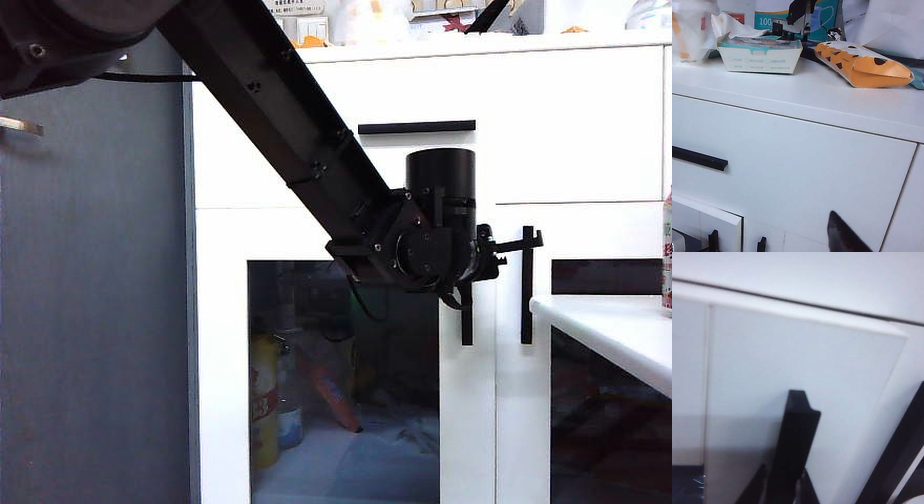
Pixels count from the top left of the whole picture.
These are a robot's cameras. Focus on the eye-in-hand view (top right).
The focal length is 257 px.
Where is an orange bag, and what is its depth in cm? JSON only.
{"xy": [859, 64], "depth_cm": 32.9}
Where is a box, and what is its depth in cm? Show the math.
Location: (760, 52)
Endpoints: (720, 52), (800, 56)
Apparent size = √((800 − 720)² + (56 − 52)²) = 80 px
Physical size ≈ 11.7 cm
Distance from the camera = focal length × physical size / apparent size = 257 × 11.7 / 80 = 37.6 cm
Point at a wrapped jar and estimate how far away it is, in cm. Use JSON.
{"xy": [680, 19], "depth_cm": 38.9}
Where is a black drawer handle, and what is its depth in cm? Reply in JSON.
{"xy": [684, 155], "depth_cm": 38.4}
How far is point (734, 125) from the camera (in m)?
0.34
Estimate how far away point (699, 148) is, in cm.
38.3
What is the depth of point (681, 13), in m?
0.39
